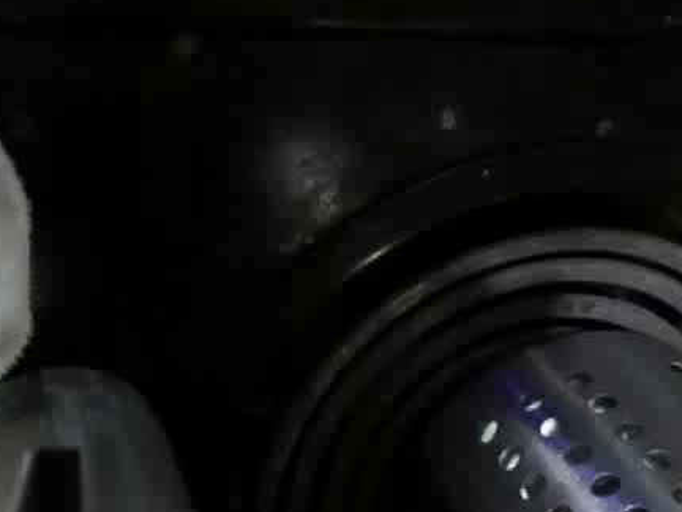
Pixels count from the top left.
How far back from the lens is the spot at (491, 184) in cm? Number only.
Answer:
36.6
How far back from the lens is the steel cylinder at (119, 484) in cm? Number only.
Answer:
30.2
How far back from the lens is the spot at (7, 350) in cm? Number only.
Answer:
28.3
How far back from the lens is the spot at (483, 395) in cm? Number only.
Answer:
37.0
